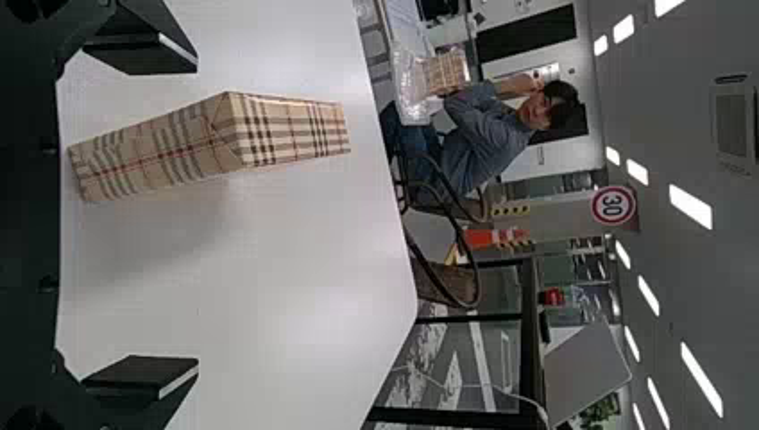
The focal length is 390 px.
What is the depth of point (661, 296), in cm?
619.4
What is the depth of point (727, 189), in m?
3.68
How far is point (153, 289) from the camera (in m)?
0.23
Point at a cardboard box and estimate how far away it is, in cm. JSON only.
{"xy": [238, 131], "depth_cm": 15.3}
